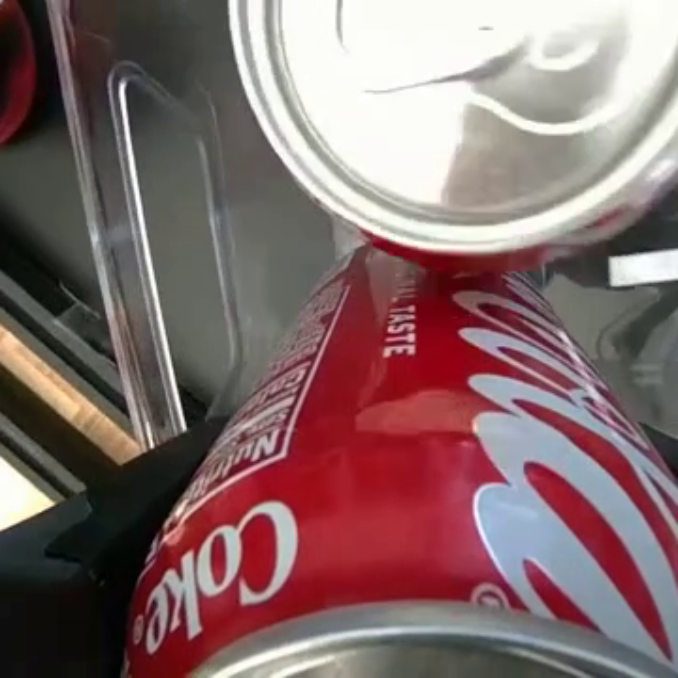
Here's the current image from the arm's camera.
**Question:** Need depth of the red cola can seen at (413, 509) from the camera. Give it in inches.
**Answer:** 2.1 inches.

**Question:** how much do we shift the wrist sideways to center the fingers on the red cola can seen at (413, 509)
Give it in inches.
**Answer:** Left: 0.2 inches.

